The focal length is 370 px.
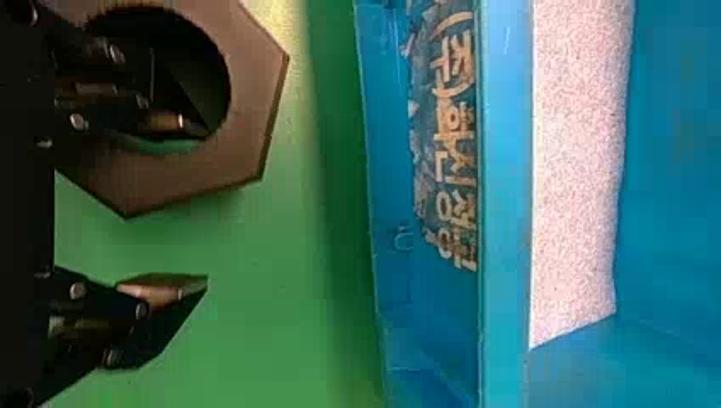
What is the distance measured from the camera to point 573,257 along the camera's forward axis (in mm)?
276

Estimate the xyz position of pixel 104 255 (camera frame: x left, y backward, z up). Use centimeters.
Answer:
(12.2, -17.2, -2.3)

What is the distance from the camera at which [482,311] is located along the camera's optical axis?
0.128m

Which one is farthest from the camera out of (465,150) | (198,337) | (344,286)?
(344,286)

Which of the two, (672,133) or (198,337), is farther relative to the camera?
(672,133)

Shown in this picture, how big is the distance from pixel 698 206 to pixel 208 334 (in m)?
0.318

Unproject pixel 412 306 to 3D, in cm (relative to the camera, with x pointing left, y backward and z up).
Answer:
(-2.9, -21.5, -5.8)

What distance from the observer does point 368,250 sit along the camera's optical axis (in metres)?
0.222

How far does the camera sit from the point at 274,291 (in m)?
0.204

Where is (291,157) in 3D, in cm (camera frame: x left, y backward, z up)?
(3.8, -19.7, 2.7)

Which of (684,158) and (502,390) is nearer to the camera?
(502,390)

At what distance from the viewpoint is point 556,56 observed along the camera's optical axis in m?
0.236

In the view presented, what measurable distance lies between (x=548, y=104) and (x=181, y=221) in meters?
0.233

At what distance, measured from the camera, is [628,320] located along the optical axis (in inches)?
11.54

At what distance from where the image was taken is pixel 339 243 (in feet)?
0.704

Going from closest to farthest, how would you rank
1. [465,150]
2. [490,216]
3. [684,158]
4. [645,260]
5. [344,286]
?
[490,216] → [465,150] → [344,286] → [684,158] → [645,260]

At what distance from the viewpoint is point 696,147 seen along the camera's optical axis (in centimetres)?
24.0

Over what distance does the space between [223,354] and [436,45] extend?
190 millimetres

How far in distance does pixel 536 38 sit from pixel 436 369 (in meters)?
0.205

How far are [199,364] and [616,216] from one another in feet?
1.031

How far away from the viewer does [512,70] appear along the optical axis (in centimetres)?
11.5

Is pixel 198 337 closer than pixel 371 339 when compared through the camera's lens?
Yes

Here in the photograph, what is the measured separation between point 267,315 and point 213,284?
35mm
